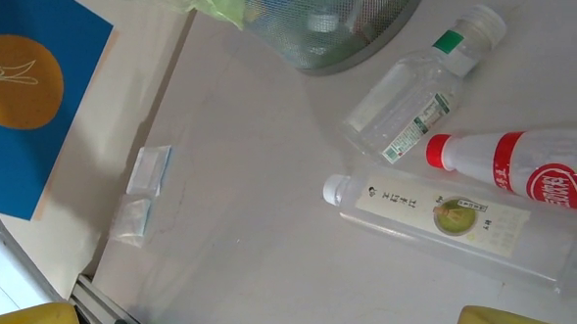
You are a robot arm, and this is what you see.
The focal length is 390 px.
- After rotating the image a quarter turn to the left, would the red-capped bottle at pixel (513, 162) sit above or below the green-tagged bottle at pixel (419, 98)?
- Above
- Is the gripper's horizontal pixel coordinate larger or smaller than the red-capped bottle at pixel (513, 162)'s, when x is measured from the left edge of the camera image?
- Smaller
